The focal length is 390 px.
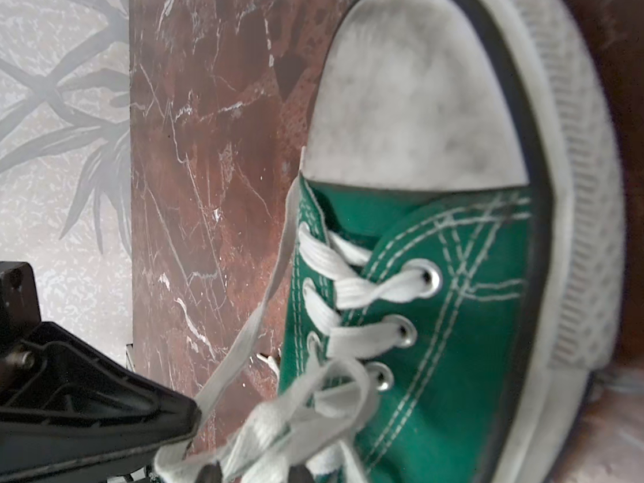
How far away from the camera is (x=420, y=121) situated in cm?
9.8

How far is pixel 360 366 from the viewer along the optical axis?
11.6 cm

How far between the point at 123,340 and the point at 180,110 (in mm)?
526

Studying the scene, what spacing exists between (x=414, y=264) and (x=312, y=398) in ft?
0.160

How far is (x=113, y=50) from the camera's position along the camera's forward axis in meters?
0.587

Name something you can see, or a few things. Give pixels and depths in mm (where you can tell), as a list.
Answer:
- white toe cap (410, 108): 100 mm
- crossed lace strands (285, 419)

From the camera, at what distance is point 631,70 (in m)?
0.103

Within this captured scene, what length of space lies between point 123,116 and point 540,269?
2.229 feet

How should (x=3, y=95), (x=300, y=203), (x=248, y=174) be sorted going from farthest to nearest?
(x=3, y=95)
(x=248, y=174)
(x=300, y=203)

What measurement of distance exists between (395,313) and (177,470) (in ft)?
0.270

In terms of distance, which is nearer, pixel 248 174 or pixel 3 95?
pixel 248 174

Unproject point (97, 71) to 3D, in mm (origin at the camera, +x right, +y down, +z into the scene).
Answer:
(-361, -256, 581)

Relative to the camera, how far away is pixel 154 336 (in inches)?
19.89

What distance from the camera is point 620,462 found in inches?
4.19

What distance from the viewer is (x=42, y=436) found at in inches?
4.03

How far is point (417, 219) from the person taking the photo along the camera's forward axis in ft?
0.327

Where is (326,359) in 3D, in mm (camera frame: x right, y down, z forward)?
(0, 35, 123)

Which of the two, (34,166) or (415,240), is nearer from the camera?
(415,240)
